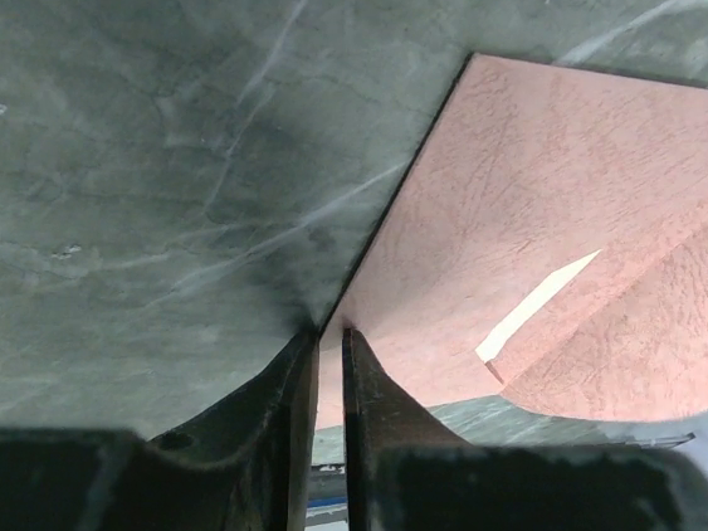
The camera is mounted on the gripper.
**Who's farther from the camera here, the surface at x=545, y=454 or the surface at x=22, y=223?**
the surface at x=22, y=223

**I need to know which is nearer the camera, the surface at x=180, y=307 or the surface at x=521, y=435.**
the surface at x=180, y=307

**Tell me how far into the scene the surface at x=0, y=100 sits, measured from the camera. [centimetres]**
6.9 cm

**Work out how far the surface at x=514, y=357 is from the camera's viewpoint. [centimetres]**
20.8 cm

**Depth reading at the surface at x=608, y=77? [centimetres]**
9.9 cm

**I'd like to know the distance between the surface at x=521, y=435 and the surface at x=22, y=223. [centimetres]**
34.5 cm

